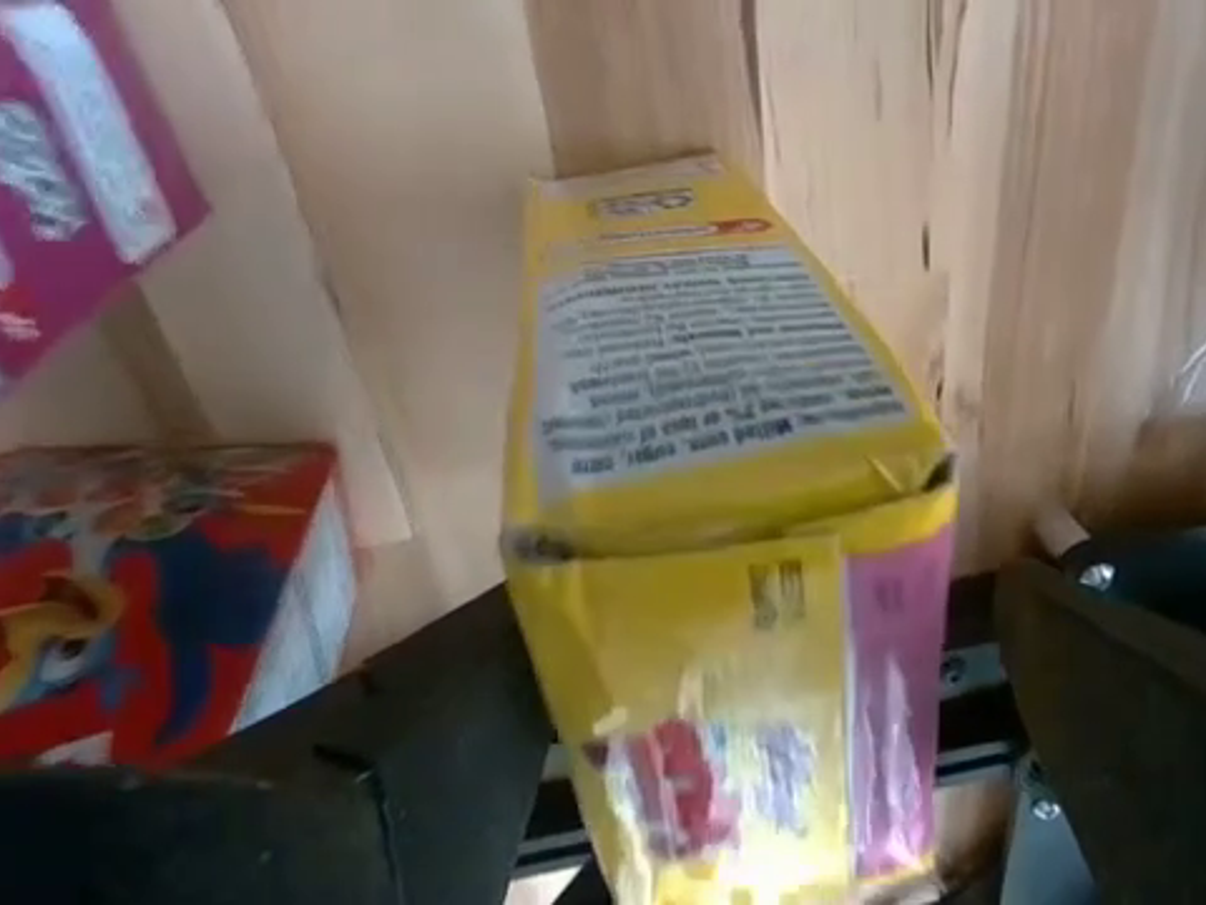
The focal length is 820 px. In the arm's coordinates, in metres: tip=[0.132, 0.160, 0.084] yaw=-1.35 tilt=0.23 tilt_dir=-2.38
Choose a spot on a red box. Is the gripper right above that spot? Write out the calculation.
Red box: pixel (121, 604)
Where the gripper would land: (790, 592)
Gap right in the image ≈ -0.111 m
Gap up in the image ≈ -0.024 m
Image right, in the arm's axes = (cos(yaw), sin(yaw)) = (cos(-1.35), sin(-1.35)) = (0.219, -0.976)
Image up, in the arm's axes = (-sin(yaw), cos(yaw)) = (0.976, 0.219)
Move = gap right × image right + gap up × image up = -0.111 × (0.219, -0.976) + (-0.024) × (0.976, 0.219) = (-0.048, 0.103) m
Goal = tip + move = (0.132, 0.160) + (-0.048, 0.103) = (0.084, 0.263) m
Length of the move = √((-0.048)² + 0.103²) = 0.114 m
Lined up (within 0.02 m)? 0.114 ≥ 0.02, so no
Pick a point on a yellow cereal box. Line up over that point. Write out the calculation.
Yellow cereal box: pixel (712, 478)
Where the gripper would land: (790, 592)
Gap right in the image ≈ -0.013 m
Gap up in the image ≈ 0.033 m
Image right, in the arm's axes = (cos(yaw), sin(yaw)) = (cos(-1.35), sin(-1.35)) = (0.219, -0.976)
Image up, in the arm's axes = (-sin(yaw), cos(yaw)) = (0.976, 0.219)
Move = gap right × image right + gap up × image up = -0.013 × (0.219, -0.976) + 0.033 × (0.976, 0.219) = (0.029, 0.020) m
Goal = tip + move = (0.132, 0.160) + (0.029, 0.020) = (0.161, 0.180) m
Length of the move = √(0.029² + 0.020²) = 0.035 m
Lined up to begin with (within 0.02 m)? 0.035 ≥ 0.02, so no
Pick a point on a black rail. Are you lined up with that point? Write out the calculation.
Black rail: pixel (976, 720)
Where the gripper would land: (790, 592)
Gap right in the image ≈ 0.085 m
Gap up in the image ≈ -0.138 m
Image right, in the arm's axes = (cos(yaw), sin(yaw)) = (cos(-1.35), sin(-1.35)) = (0.219, -0.976)
Image up, in the arm's axes = (-sin(yaw), cos(yaw)) = (0.976, 0.219)
Move = gap right × image right + gap up × image up = 0.085 × (0.219, -0.976) + (-0.138) × (0.976, 0.219) = (-0.116, -0.113) m
Goal = tip + move = (0.132, 0.160) + (-0.116, -0.113) = (0.016, 0.047) m
Length of the move = √((-0.116)² + (-0.113)²) = 0.162 m
Lined up (within 0.02 m)? 0.162 ≥ 0.02, so no
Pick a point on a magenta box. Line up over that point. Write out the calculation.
Magenta box: pixel (21, 174)
Where the gripper would land: (790, 592)
Gap right in the image ≈ -0.098 m
Gap up in the image ≈ 0.049 m
Image right, in the arm's axes = (cos(yaw), sin(yaw)) = (cos(-1.35), sin(-1.35)) = (0.219, -0.976)
Image up, in the arm's axes = (-sin(yaw), cos(yaw)) = (0.976, 0.219)
Move = gap right × image right + gap up × image up = -0.098 × (0.219, -0.976) + 0.049 × (0.976, 0.219) = (0.026, 0.106) m
Goal = tip + move = (0.132, 0.160) + (0.026, 0.106) = (0.158, 0.266) m
Length of the move = √(0.026² + 0.106²) = 0.109 m
Lined up to begin with (within 0.02 m)? 0.109 ≥ 0.02, so no
